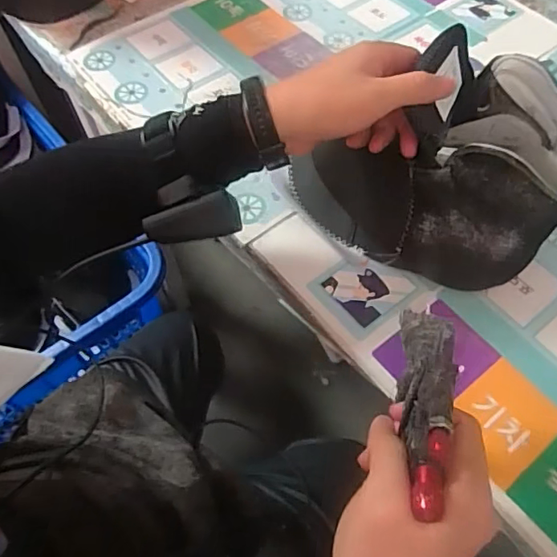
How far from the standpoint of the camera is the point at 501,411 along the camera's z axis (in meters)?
0.409

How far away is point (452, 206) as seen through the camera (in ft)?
1.386

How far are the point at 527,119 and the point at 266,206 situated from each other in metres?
0.256

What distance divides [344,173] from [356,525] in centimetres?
30.3

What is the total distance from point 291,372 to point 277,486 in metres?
0.550

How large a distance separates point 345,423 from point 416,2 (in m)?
0.815

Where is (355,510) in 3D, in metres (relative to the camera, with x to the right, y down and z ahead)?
(0.039, 0.118, 0.257)

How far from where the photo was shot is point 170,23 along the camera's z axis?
71.1 centimetres

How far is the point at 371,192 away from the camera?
461mm

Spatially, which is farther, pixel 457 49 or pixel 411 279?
pixel 411 279

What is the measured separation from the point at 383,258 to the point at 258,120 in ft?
0.583

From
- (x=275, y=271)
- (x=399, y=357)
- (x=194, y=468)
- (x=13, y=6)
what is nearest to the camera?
(x=399, y=357)

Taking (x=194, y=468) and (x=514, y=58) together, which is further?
(x=194, y=468)

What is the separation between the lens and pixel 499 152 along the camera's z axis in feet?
1.225

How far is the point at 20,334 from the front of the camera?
3.598 ft

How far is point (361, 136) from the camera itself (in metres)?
0.431

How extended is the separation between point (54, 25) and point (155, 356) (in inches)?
19.31

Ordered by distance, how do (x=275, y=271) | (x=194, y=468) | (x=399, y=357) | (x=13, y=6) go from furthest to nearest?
(x=13, y=6)
(x=194, y=468)
(x=275, y=271)
(x=399, y=357)

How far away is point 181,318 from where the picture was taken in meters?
0.895

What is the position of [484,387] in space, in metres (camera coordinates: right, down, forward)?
(0.171, 0.090, 0.420)

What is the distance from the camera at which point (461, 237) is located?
0.430m

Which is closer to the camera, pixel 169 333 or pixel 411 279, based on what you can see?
pixel 411 279

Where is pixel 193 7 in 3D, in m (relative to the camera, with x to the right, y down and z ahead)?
(-0.116, -0.374, 0.725)
